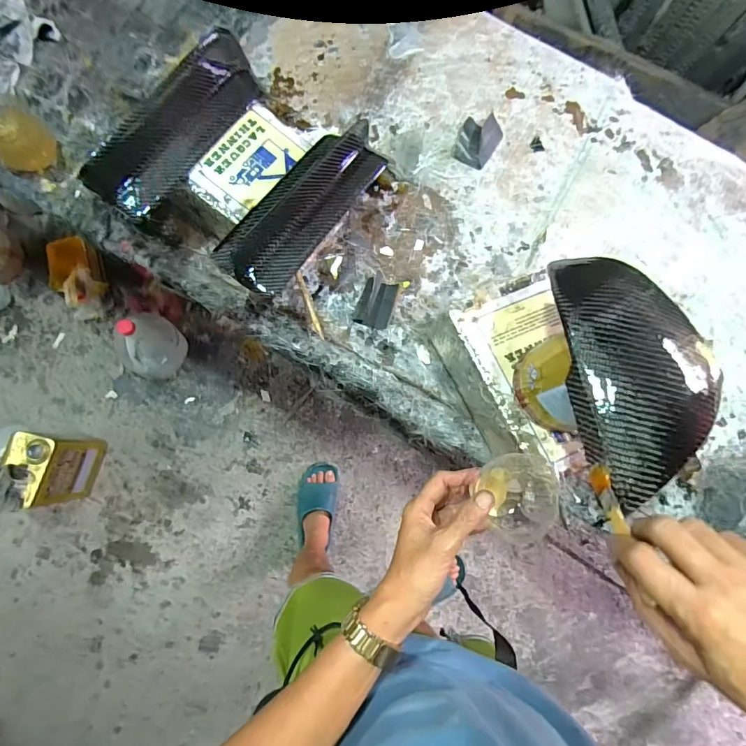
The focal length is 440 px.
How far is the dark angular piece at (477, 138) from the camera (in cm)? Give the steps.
Edges: (493, 113), (461, 163)
Real span ≈ 9.4 cm
Apparent span = √((493 − 461)² + (163 − 113)²) = 59 px
Depth = focal length × real span / apparent span = 440 × 9.4 / 59 = 70.1 cm
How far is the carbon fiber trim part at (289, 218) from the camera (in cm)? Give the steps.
Edges: (366, 120), (227, 274)
Real span ≈ 26.1 cm
Apparent span = √((366 − 227)² + (274 − 120)²) = 207 px
Depth = focal length × real span / apparent span = 440 × 26.1 / 207 = 55.5 cm
